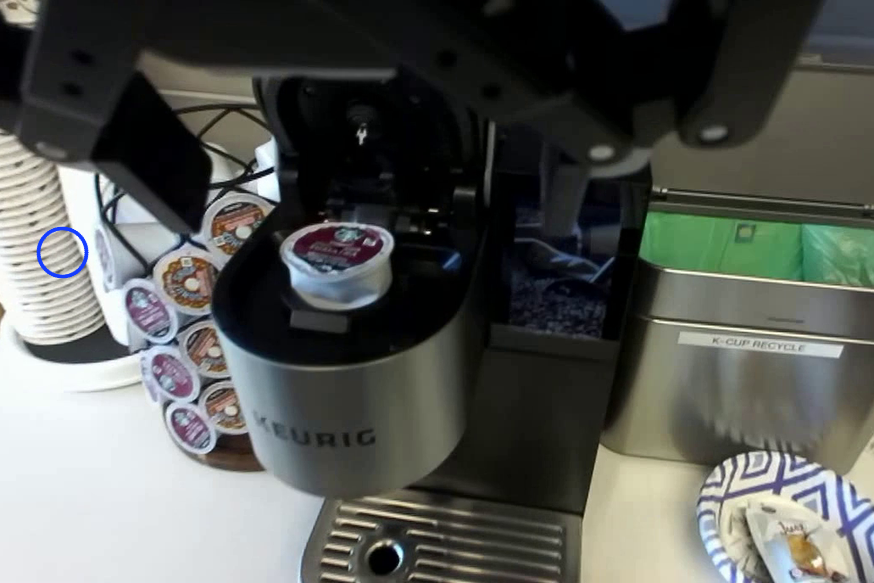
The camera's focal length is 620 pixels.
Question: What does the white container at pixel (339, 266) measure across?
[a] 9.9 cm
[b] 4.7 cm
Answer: b

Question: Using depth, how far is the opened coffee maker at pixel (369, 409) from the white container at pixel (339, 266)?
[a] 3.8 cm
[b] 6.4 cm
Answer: b

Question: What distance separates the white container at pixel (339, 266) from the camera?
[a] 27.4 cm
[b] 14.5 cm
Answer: a

